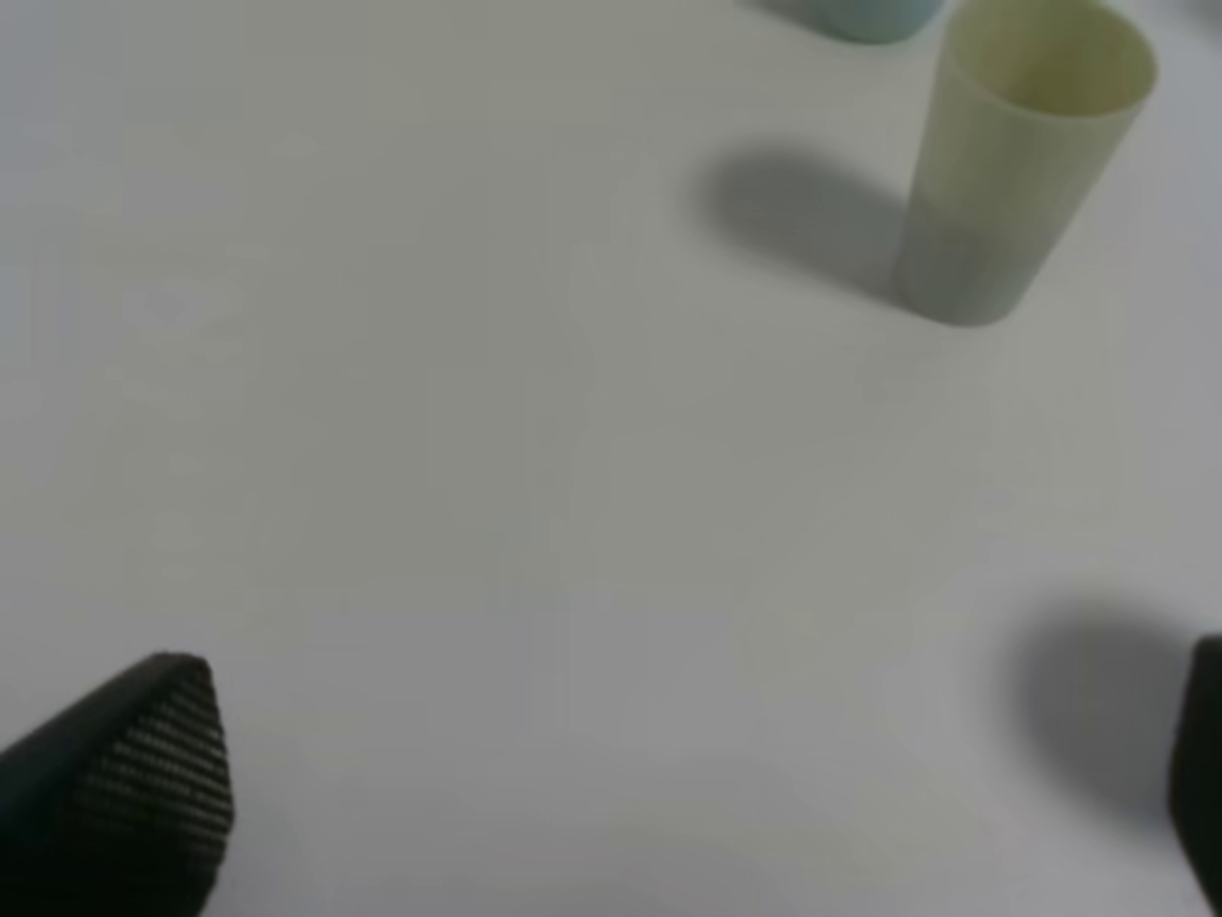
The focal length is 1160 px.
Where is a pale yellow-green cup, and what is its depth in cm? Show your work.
Position in the image: (1014, 163)
Endpoints: (922, 140), (1099, 178)
Apparent size = √((1099 - 922)² + (178 - 140)²) = 181 px
Real size ≈ 5.2 cm
Depth = focal length · real size / apparent size = 1160 · 5.2 / 181 = 33.3 cm
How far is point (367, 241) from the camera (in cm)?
42.0
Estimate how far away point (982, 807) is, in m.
0.291
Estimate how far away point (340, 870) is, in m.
0.276
